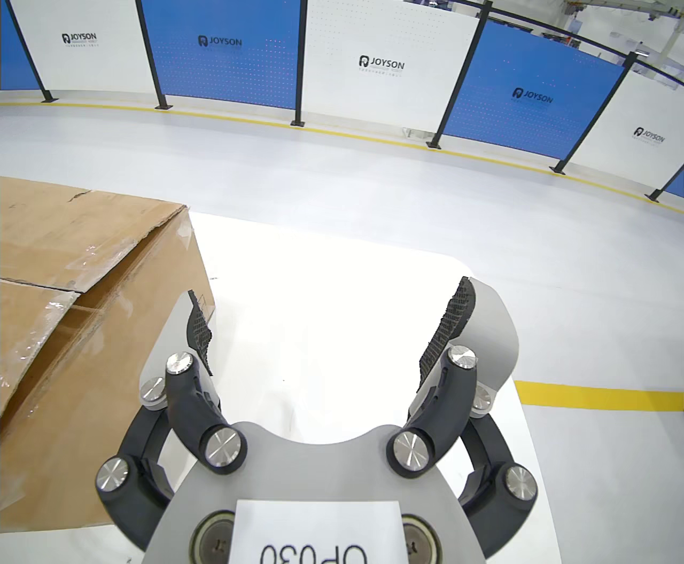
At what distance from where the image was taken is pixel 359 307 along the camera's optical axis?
0.382m

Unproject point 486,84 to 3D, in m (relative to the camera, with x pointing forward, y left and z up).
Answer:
(2.272, -1.560, 1.806)

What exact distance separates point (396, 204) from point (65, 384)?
1.911 meters

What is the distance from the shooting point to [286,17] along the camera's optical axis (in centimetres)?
205.9

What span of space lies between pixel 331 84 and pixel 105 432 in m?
2.985

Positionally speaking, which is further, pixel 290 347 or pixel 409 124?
pixel 409 124

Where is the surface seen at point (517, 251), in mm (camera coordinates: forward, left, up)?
(1651, -1304, 136)

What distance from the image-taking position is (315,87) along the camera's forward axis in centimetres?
245.0

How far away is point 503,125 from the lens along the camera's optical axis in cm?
252.2

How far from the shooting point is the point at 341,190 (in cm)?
188.5

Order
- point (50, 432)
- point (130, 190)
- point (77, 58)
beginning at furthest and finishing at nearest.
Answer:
point (77, 58) → point (130, 190) → point (50, 432)

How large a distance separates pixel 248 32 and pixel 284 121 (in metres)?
0.801

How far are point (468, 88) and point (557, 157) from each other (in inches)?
55.98

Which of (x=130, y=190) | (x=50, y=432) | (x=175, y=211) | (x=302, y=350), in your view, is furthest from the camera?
(x=130, y=190)

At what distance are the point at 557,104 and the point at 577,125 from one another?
382mm

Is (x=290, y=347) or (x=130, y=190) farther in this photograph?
(x=130, y=190)

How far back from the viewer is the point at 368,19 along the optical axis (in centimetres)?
201.9

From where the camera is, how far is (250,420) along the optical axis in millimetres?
267

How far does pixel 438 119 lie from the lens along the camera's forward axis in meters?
2.574

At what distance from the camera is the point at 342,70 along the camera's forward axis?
232.7cm

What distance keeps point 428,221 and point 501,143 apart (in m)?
1.883

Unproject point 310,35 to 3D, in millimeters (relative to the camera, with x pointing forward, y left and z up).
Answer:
(2142, 130, 2096)

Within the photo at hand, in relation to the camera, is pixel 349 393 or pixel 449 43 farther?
pixel 449 43
